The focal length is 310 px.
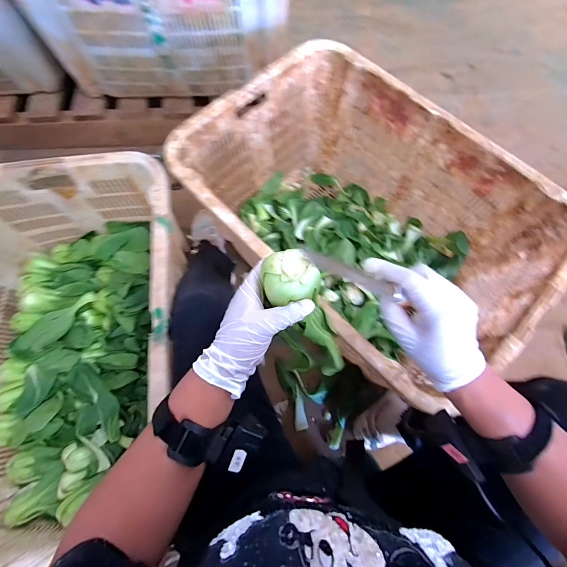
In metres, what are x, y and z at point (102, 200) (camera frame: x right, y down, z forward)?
(-0.397, -0.185, 0.670)

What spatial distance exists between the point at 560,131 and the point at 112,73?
1409 millimetres

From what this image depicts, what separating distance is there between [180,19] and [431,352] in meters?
0.85

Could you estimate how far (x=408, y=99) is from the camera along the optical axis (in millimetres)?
598

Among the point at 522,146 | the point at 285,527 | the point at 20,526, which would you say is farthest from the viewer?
the point at 522,146

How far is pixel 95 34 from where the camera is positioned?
27.71 inches

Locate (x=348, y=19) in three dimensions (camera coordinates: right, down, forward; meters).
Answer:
(0.267, -1.083, 1.186)

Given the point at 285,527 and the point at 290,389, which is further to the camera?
the point at 290,389

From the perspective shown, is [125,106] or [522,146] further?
[522,146]

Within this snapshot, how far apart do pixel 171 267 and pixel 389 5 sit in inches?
59.95

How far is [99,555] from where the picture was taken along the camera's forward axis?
25.6 centimetres

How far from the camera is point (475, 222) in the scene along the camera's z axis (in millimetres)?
697

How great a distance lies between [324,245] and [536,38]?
4.565 ft

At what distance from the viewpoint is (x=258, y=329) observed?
291mm

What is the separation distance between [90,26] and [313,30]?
88.5cm

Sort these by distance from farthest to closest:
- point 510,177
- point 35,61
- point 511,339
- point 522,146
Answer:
point 522,146
point 35,61
point 510,177
point 511,339

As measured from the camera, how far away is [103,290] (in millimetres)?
761

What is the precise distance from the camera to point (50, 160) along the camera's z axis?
1.831 feet

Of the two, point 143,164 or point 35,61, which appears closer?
point 143,164

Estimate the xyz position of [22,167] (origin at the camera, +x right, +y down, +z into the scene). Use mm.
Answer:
(-476, -213, 557)

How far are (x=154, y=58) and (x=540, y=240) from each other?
981 mm

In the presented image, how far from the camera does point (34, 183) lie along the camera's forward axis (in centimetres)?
58.5

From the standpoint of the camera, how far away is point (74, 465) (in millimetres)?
666
